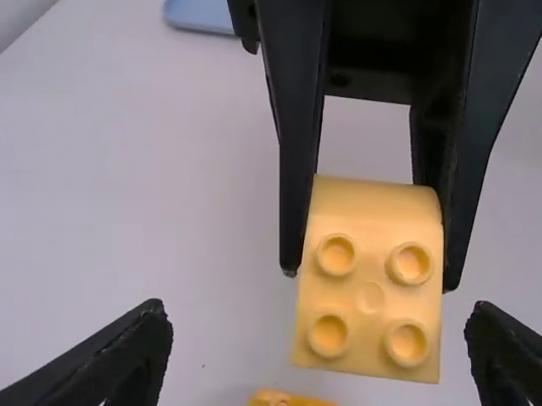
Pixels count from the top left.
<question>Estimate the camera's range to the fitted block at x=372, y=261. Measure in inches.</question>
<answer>around 3.4 inches</answer>
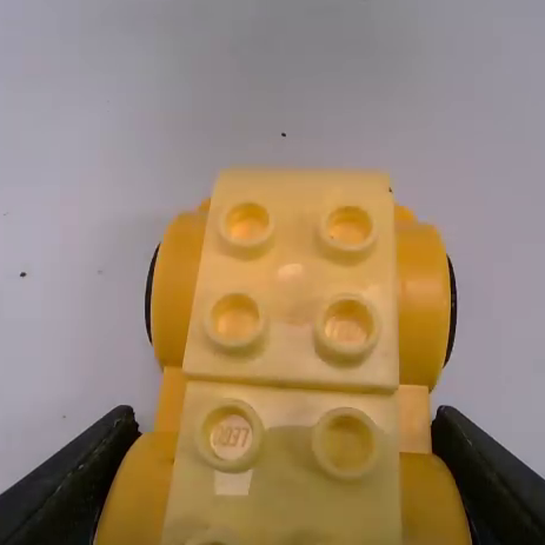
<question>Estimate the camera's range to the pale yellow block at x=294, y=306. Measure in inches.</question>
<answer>around 2.8 inches</answer>
